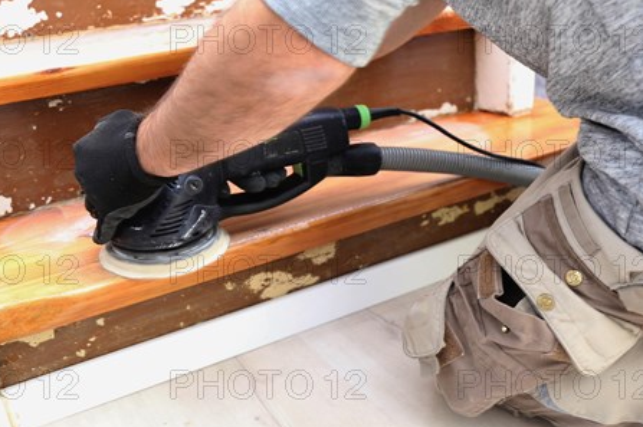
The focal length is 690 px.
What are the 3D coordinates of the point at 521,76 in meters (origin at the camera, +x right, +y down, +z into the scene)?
(0.43, -0.29, 1.47)

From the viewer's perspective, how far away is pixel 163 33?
112 centimetres

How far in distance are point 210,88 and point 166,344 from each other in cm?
57

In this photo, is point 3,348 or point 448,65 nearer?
point 3,348

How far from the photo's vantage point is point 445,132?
1287 millimetres

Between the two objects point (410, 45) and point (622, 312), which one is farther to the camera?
point (410, 45)

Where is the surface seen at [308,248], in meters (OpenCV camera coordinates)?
(-0.02, 0.06, 1.13)

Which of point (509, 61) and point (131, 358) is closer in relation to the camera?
point (131, 358)

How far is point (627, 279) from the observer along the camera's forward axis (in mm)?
772

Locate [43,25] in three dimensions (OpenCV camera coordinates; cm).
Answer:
(-44, -30, 107)

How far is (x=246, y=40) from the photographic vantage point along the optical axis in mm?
597

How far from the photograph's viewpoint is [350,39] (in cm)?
59

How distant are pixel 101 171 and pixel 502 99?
0.96m

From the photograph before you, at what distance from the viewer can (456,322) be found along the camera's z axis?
93cm

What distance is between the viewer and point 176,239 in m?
1.00

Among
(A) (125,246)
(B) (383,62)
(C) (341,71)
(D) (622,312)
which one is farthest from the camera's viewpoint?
(B) (383,62)

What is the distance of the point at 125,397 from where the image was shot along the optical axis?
3.50 ft

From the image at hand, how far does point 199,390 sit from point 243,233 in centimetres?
25

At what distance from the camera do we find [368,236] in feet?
4.01

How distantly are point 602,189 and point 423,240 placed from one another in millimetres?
523

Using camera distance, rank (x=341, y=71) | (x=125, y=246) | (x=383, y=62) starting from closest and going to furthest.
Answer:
(x=341, y=71)
(x=125, y=246)
(x=383, y=62)

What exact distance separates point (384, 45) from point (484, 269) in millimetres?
363

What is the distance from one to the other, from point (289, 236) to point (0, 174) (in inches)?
18.6
